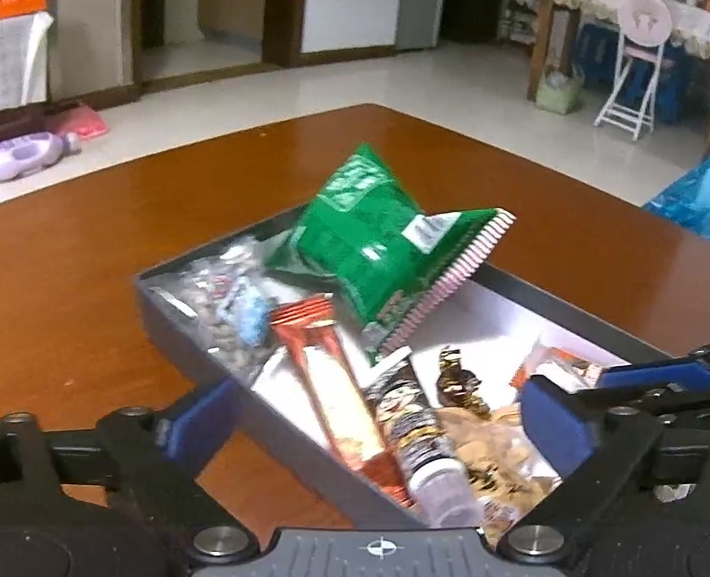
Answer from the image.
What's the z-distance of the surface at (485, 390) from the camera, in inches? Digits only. 11.5
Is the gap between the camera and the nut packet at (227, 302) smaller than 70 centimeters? yes
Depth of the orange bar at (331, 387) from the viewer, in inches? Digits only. 10.9
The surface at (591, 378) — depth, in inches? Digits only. 11.2
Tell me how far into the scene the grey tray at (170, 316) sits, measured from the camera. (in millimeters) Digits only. 279
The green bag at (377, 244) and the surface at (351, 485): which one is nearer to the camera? surface at (351, 485)
